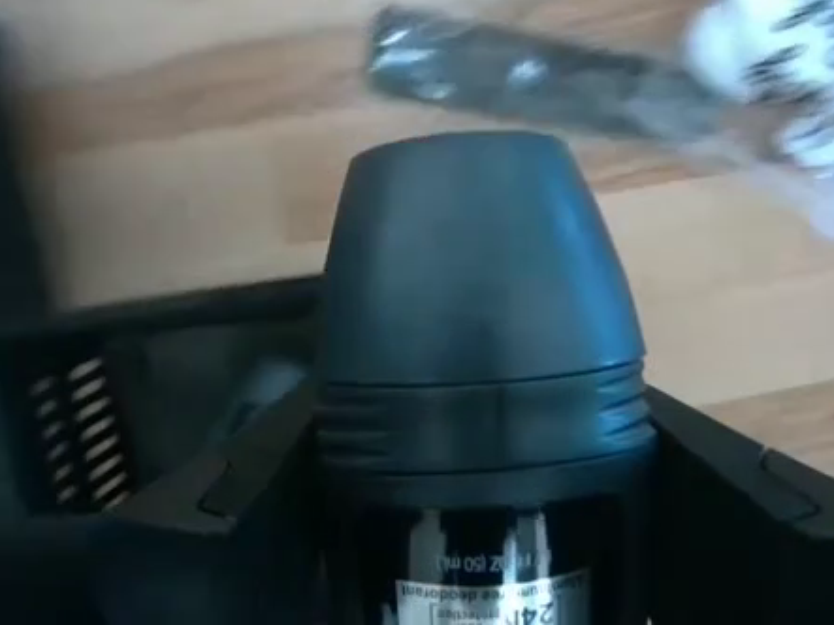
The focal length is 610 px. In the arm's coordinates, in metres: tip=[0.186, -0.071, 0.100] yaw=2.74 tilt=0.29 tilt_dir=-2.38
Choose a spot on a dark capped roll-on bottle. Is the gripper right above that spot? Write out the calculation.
Dark capped roll-on bottle: pixel (477, 392)
Spot straight below the gripper: (478, 398)
Gap right in the image ≈ -0.008 m
Gap up in the image ≈ 0.011 m
Image right, in the arm's axes = (cos(yaw), sin(yaw)) = (cos(2.74), sin(2.74)) = (-0.920, 0.391)
Image up, in the arm's axes = (-sin(yaw), cos(yaw)) = (-0.391, -0.920)
Move = gap right × image right + gap up × image up = -0.008 × (-0.920, 0.391) + 0.011 × (-0.391, -0.920) = (0.003, -0.013) m
New position = tip + move = (0.186, -0.071) + (0.003, -0.013) = (0.189, -0.084) m
Length of the move = √(0.003² + (-0.013)²) = 0.013 m
Lined up (within 0.02 m)? 0.013 < 0.02, so yes
